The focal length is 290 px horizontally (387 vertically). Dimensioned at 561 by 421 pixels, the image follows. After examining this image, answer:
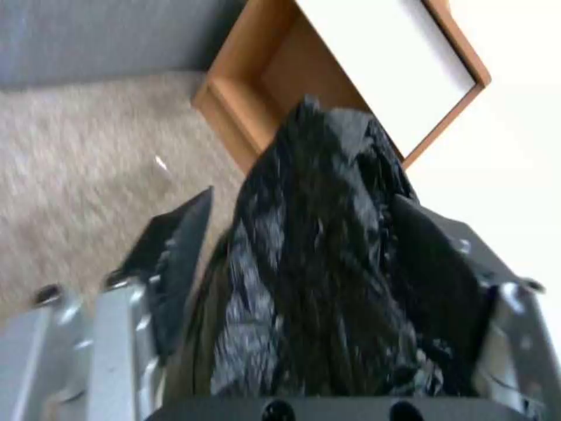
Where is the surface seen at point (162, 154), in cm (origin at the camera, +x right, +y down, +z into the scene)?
(-19.7, -7.0, 48.0)

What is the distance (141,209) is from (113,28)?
0.652 feet

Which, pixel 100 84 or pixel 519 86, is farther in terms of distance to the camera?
pixel 519 86

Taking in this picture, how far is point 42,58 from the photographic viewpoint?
13.53 inches

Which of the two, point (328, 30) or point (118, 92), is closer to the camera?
point (118, 92)

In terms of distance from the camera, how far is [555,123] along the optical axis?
2.394ft

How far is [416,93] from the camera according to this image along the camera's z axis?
510 millimetres

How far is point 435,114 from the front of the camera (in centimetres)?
51.0

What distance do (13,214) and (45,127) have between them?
107 mm

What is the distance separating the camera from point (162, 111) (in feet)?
1.750

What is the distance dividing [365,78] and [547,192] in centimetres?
63.7

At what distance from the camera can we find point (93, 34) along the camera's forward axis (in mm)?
382

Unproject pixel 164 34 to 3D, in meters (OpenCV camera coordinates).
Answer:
(-0.204, -0.234, 0.504)

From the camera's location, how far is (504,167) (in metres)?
0.786

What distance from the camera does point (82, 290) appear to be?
294 millimetres

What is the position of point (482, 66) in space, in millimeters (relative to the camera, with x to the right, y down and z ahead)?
(333, -176, 461)

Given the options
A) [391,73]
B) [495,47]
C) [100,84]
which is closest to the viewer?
[100,84]

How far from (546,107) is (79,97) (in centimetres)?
102.7

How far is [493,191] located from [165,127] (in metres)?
0.873

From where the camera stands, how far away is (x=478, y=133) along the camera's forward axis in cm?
78.4

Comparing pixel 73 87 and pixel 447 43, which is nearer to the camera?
pixel 73 87

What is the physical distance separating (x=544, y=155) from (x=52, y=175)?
3.479ft

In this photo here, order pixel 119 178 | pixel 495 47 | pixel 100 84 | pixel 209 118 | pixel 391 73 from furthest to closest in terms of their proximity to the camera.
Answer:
pixel 495 47
pixel 209 118
pixel 391 73
pixel 100 84
pixel 119 178
